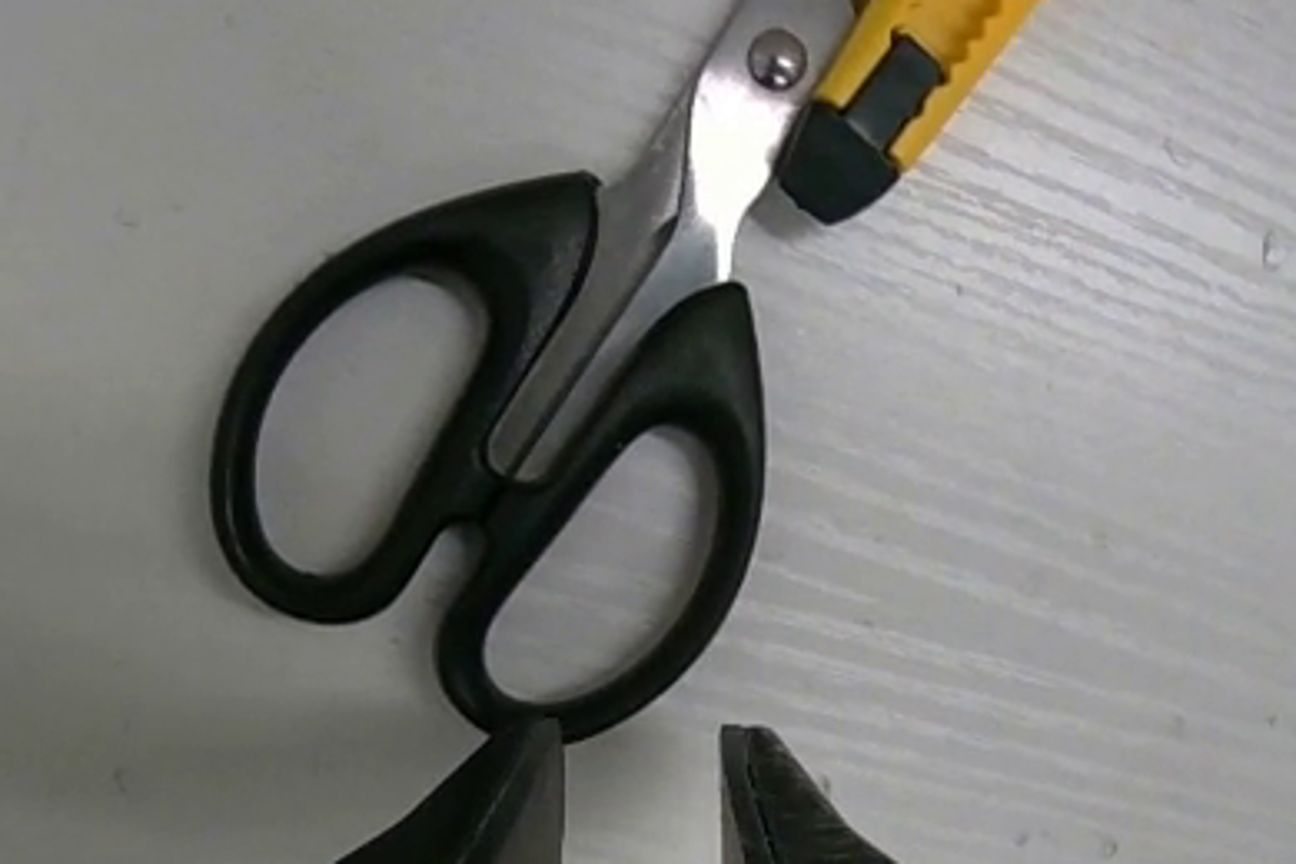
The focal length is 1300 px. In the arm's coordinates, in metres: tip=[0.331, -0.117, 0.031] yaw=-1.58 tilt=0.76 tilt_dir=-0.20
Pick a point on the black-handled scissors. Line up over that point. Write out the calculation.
Black-handled scissors: at (586, 270)
Spot straight below the gripper: (618, 714)
Offset right in the image ≈ -0.004 m
Offset up in the image ≈ 0.055 m
Image right, in the arm's axes = (cos(yaw), sin(yaw)) = (cos(-1.58), sin(-1.58)) = (-0.009, -1.000)
Image up, in the arm's axes = (-sin(yaw), cos(yaw)) = (1.000, -0.009)
Move = offset right × image right + offset up × image up = -0.004 × (-0.009, -1.000) + 0.055 × (1.000, -0.009) = (0.055, 0.004) m
New position = tip + move = (0.331, -0.117) + (0.055, 0.004) = (0.386, -0.113) m
Distance to move = √(0.055² + 0.004²) = 0.055 m
Lined up to begin with (within 0.02 m)? 0.055 ≥ 0.02, so no
